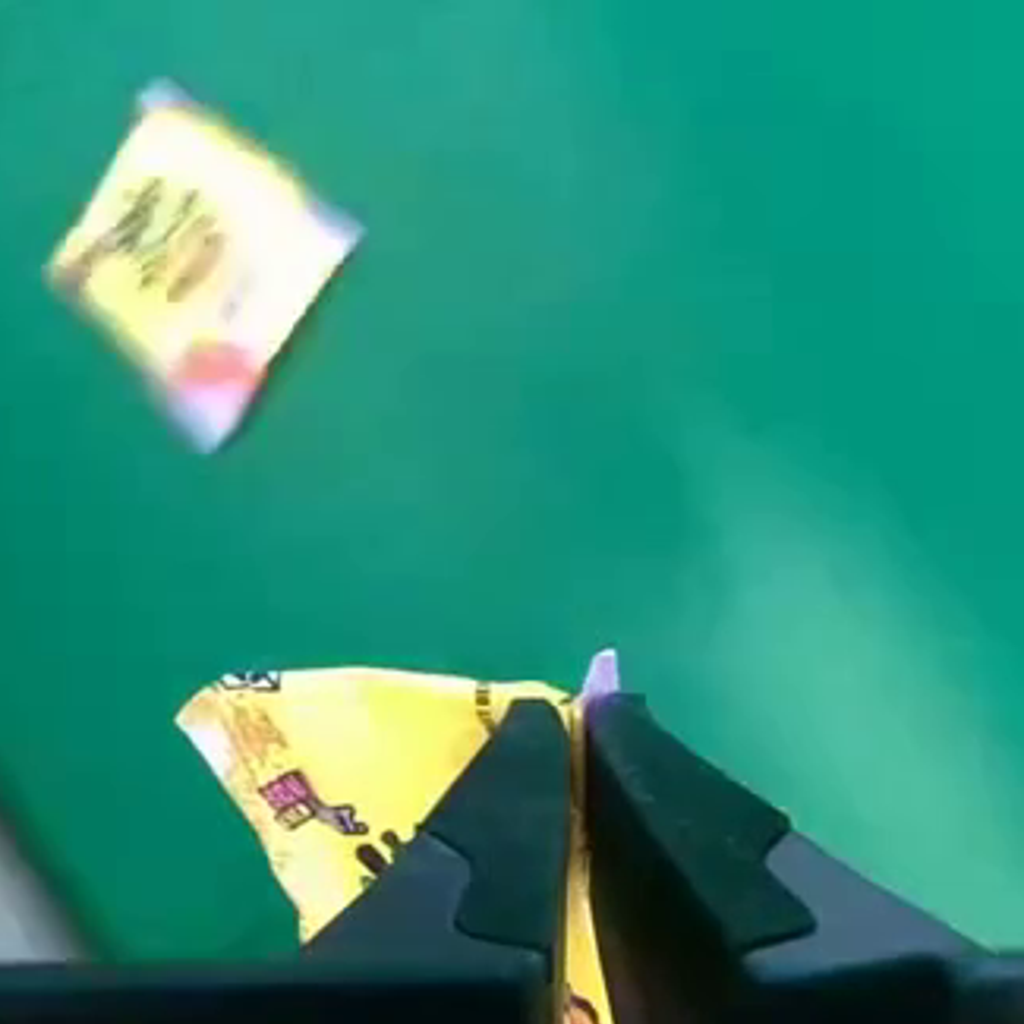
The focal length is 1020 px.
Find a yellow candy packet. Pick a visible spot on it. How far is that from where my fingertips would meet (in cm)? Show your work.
Where the fingertips would meet: pixel (587, 741), depth ~ 10.9 cm
Yellow candy packet: pixel (206, 247), depth ~ 31.9 cm
Forward = object depth - fingertip depth = 31.9 - 10.9 = 21.0 cm
Right of the fingertips ~ -9.9 cm
Down from the fingertips ~ -11.9 cm
Straight-line distance = sqrt(forward**2 + right**2 + down**2) = sqrt(21.0**2 + (-9.9)**2 + (-11.9)**2) = 26.1 cm
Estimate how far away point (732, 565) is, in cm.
31.1
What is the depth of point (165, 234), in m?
0.323
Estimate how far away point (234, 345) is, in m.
0.323
